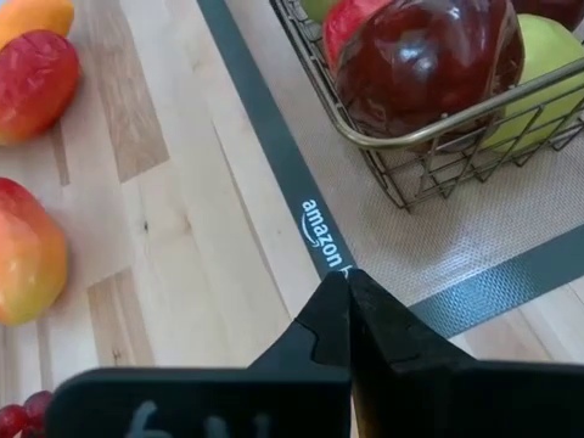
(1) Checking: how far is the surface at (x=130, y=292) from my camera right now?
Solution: 28 cm.
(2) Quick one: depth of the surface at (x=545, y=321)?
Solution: 21 cm.
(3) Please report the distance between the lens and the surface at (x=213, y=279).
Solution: 27 cm.
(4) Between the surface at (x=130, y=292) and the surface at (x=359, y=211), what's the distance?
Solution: 17 cm.
